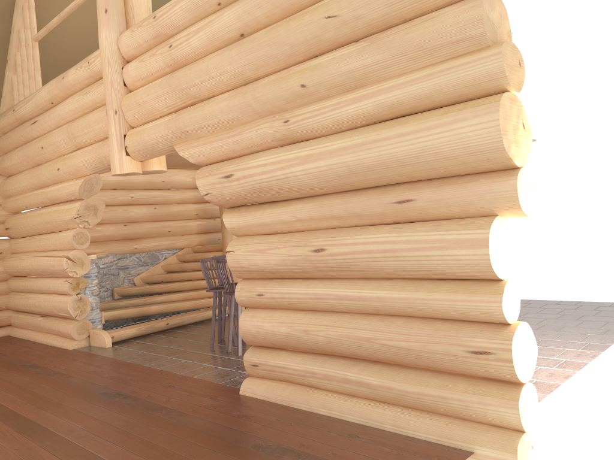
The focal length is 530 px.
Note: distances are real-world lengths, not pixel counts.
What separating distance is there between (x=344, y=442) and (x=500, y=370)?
51.7 inches

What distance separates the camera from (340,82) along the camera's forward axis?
4.46 meters

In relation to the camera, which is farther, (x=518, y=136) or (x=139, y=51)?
(x=139, y=51)

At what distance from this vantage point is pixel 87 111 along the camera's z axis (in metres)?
8.13

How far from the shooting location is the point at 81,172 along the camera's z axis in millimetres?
8204

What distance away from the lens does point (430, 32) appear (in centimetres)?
382

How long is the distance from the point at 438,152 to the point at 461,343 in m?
1.37

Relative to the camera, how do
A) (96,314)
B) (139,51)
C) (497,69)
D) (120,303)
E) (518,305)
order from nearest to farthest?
(497,69) < (518,305) < (139,51) < (96,314) < (120,303)

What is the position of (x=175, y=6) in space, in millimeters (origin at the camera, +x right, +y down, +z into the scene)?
(-1497, -2552, 6076)

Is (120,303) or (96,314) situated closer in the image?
(96,314)

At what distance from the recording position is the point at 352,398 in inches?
181

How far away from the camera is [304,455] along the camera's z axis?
3.90 m

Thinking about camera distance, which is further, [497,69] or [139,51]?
[139,51]

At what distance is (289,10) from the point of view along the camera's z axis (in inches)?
197

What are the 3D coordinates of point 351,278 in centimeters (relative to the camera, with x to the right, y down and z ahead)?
(39, 42, 463)

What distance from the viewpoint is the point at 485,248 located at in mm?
3604

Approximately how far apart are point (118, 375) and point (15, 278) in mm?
5375

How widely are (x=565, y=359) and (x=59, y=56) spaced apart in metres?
10.6

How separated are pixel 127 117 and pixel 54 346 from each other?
4508mm

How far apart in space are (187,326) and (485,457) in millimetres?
7178

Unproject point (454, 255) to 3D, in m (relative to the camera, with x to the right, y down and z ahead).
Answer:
(1.05, 0.18, 3.77)

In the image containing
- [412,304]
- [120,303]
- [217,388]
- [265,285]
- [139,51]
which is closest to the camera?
[412,304]

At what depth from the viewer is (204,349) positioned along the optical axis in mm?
7827
